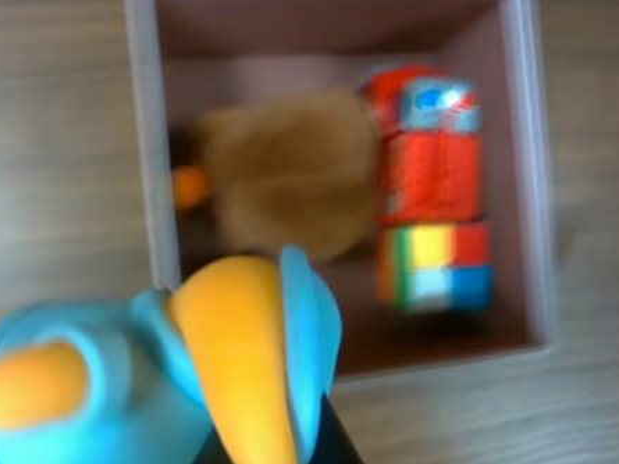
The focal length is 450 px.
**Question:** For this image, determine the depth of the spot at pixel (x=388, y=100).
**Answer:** That's 25.4 cm.

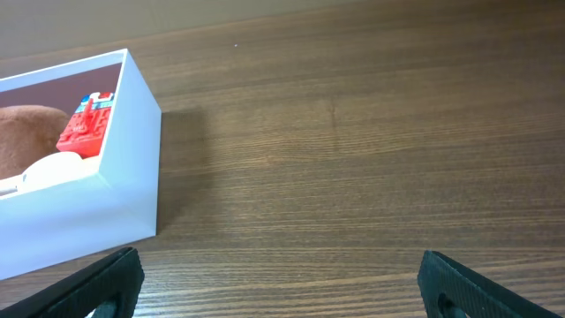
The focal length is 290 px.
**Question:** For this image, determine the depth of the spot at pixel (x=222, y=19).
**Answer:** That's 55.8 cm.

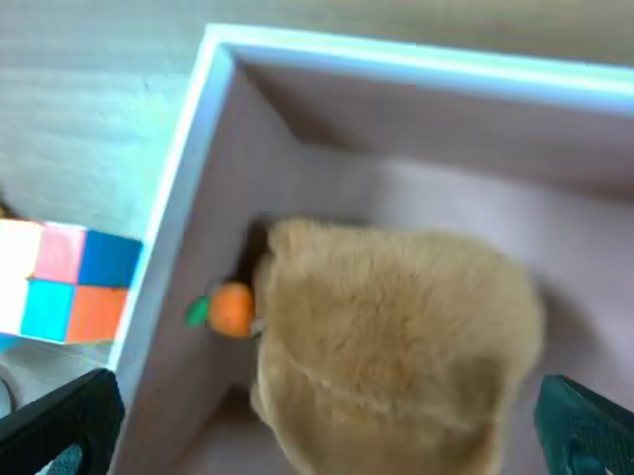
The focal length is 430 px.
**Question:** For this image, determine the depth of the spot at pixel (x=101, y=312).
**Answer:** That's 19.3 cm.

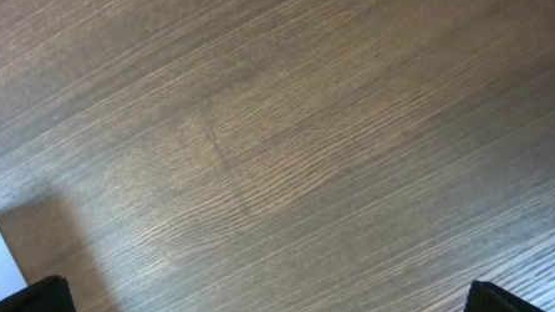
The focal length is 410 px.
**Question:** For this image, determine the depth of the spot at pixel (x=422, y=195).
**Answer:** That's 31.3 cm.

